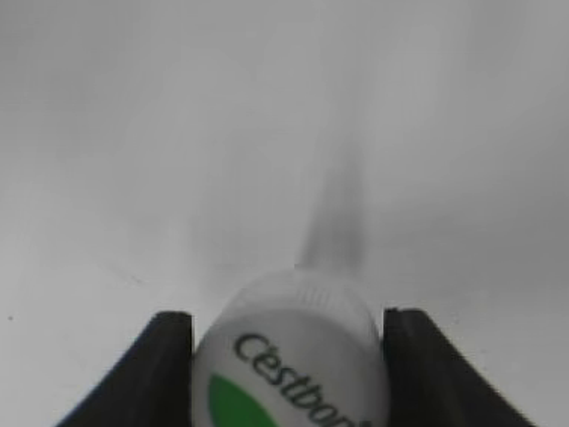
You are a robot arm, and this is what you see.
**What's the camera's distance to the cap at pixel column 289, row 403 in m?**
0.106

**How far is point column 9, row 297 from me, looking through this camera in m?**
0.150

**Depth-wise, point column 141, row 101 or point column 390, row 338: which comes first?**
point column 390, row 338

**how about point column 242, row 224, is it farther than 0.3 m from the camera
Answer yes or no.**
No.

**What's the range from the camera to point column 18, row 133 in m?**
0.147

